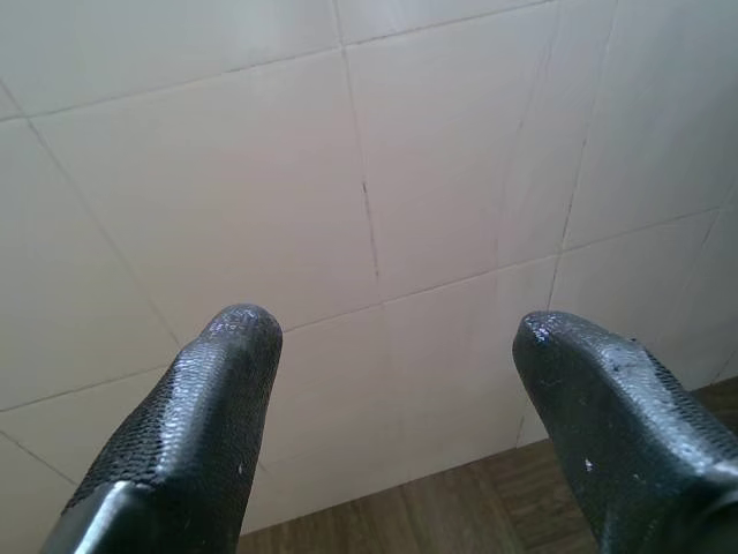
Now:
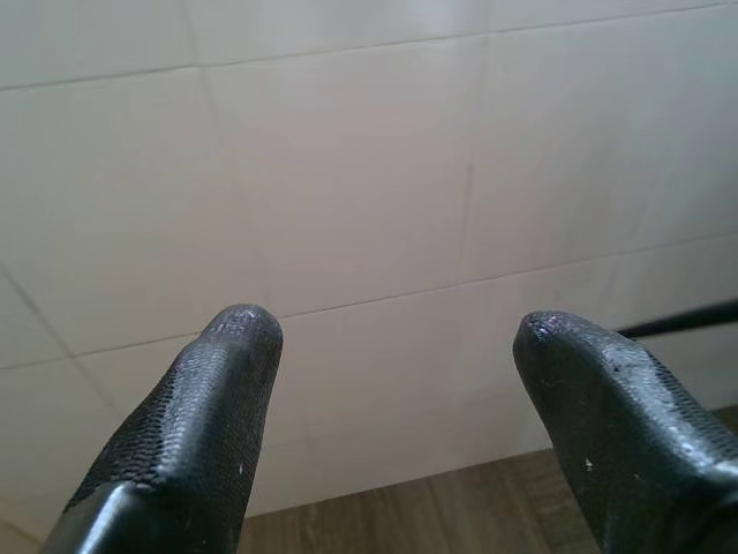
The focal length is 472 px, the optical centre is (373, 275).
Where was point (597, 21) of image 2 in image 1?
[467, 25]
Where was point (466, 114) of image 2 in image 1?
[343, 136]
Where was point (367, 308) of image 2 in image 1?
[289, 336]
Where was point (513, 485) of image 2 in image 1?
[487, 487]
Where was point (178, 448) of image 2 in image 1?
on the gripper
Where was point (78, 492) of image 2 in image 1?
on the gripper
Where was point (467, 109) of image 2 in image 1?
[343, 130]
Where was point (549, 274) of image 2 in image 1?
[479, 283]
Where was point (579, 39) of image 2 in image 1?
[451, 46]
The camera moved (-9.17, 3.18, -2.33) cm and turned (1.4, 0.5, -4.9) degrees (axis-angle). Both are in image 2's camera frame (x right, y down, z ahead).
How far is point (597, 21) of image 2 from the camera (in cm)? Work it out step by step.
In image 1: (467, 25)
Lens distortion: small
Without the rotation = (467, 25) rotated by (-1.4, -0.5, 4.9) degrees = (482, 49)
Parallax in x = 482 - 597 = -115 px
Pixels from centre = 482 - 373 = 109 px
Depth = (focal length * move right - pixels from centre * move ahead) / parallax = (472 * (-9.17) - 109 * (-2.33)) / (-115) = (-4328.24 - (-253.97)) / (-115) = -4074.27 / (-115) = 35.4 cm
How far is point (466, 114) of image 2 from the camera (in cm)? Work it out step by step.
In image 1: (343, 136)
Lens distortion: small
Without the rotation = (343, 136) rotated by (-1.4, -0.5, 4.9) degrees = (351, 146)
Parallax in x = 351 - 466 = -115 px
Pixels from centre = 351 - 373 = -22 px
Depth = (focal length * move right - pixels from centre * move ahead) / parallax = (472 * (-9.17) - (-22) * (-2.33)) / (-115) = (-4328.24 - 51.26) / (-115) = -4379.5 / (-115) = 38.1 cm
